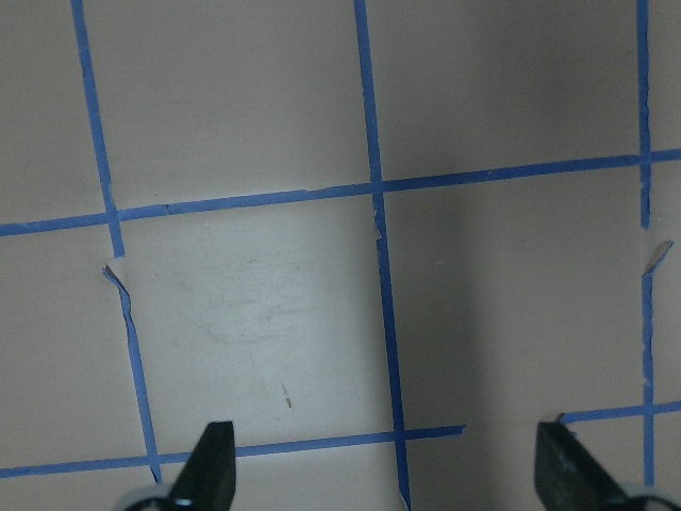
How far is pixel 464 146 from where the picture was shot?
1.445ft

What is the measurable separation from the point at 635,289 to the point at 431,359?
201 millimetres

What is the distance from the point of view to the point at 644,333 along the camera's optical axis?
0.47 m

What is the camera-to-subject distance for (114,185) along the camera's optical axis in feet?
1.46

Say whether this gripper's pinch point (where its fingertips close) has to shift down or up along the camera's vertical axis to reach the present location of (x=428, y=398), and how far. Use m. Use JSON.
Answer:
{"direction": "down", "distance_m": 0.079}

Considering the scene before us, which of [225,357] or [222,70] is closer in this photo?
[222,70]

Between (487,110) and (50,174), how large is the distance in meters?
0.40

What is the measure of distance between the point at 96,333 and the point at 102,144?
0.577 ft

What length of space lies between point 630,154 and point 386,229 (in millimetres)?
228

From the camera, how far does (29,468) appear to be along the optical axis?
0.48m

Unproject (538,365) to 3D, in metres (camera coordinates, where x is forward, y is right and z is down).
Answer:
(0.470, 0.186, 0.103)

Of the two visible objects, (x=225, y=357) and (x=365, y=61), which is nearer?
(x=365, y=61)

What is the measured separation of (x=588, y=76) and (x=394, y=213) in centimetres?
20.7

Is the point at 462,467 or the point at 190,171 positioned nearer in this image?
the point at 190,171

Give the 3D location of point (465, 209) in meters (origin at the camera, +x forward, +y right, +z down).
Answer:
(0.449, 0.111, -0.044)

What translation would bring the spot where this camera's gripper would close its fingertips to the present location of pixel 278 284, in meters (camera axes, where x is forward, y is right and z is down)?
(0.299, -0.073, -0.032)

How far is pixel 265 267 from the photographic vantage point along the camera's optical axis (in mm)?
457

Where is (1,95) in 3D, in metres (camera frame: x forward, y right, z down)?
(0.433, -0.302, -0.143)

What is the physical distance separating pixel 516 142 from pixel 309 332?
256 millimetres

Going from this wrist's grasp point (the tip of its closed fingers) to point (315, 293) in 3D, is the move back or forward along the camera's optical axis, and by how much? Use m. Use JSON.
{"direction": "forward", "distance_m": 0.300}

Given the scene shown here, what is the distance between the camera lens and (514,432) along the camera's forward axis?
48.0 centimetres

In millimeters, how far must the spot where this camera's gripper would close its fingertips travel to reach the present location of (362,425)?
336

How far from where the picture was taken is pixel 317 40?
0.43 meters

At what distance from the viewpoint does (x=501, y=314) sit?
463 millimetres

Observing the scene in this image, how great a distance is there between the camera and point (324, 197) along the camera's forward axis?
0.45 metres
